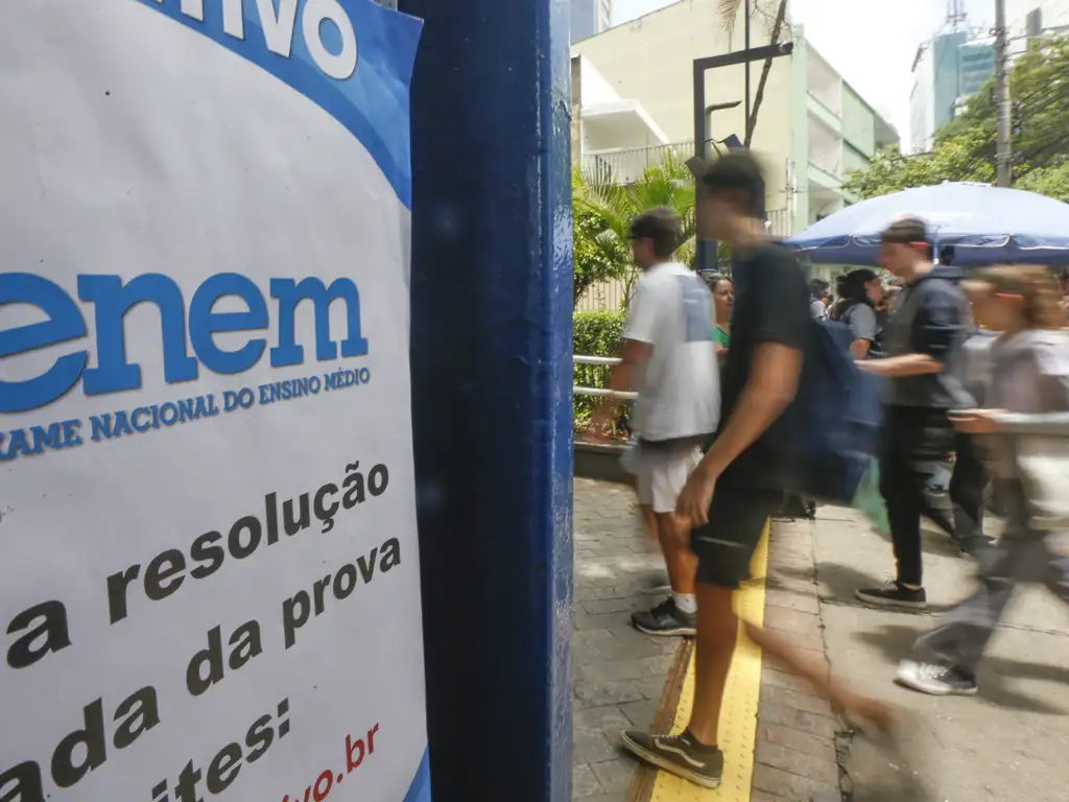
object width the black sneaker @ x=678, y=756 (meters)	0.13
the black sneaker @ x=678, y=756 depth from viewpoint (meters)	3.14
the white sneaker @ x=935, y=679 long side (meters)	0.29
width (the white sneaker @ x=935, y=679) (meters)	0.11
